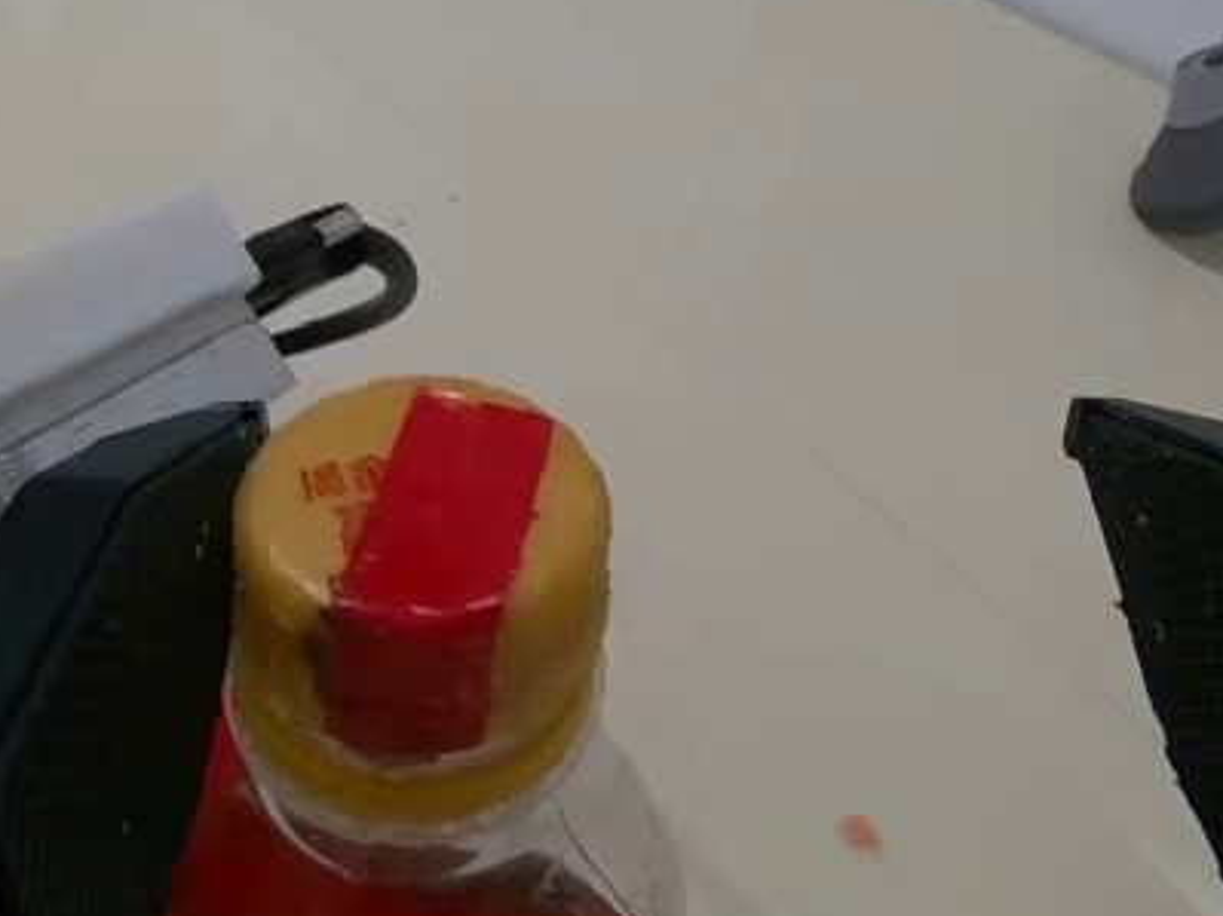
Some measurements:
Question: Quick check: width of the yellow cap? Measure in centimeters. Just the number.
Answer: 2.6

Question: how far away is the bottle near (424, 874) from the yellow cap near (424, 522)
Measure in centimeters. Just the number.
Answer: 3.0

